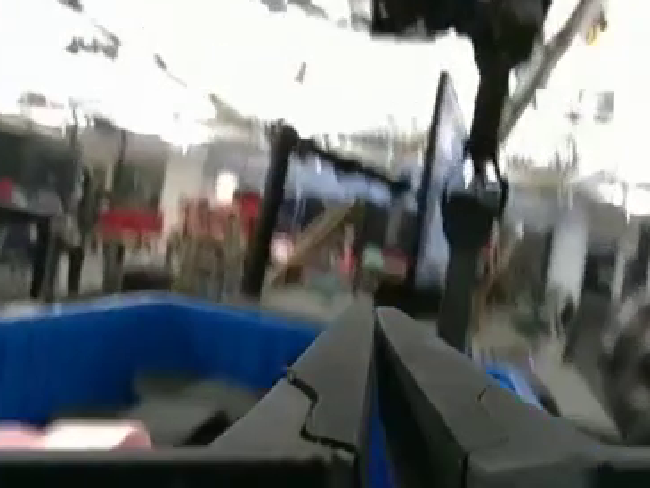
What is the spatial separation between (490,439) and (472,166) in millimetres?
752

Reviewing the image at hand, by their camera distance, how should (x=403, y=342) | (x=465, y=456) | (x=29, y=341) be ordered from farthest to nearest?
1. (x=29, y=341)
2. (x=403, y=342)
3. (x=465, y=456)

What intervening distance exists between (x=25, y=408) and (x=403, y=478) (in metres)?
0.498

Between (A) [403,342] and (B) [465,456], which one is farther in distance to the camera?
(A) [403,342]

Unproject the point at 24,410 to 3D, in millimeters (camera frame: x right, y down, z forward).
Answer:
(-256, 141, 489)

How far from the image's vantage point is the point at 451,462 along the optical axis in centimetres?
6.4

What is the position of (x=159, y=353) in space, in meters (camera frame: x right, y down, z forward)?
(-0.204, 0.134, 0.711)

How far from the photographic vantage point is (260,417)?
65 millimetres

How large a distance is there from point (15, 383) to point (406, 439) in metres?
0.483

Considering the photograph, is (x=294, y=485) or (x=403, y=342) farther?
(x=403, y=342)

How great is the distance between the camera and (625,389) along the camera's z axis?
6.630ft

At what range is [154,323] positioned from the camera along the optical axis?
2.270 ft

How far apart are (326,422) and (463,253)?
717 millimetres

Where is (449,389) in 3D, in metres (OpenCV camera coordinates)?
(0.016, 0.018, 0.073)

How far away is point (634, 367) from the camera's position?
6.624ft

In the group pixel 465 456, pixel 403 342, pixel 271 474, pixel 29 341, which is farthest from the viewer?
pixel 29 341

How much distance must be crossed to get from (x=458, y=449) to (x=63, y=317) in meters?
0.535

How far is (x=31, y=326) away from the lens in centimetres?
48.7

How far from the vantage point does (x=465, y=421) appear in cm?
6.5

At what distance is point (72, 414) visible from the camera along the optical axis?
550 millimetres

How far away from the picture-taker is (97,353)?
0.585 m

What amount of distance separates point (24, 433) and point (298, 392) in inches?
19.42
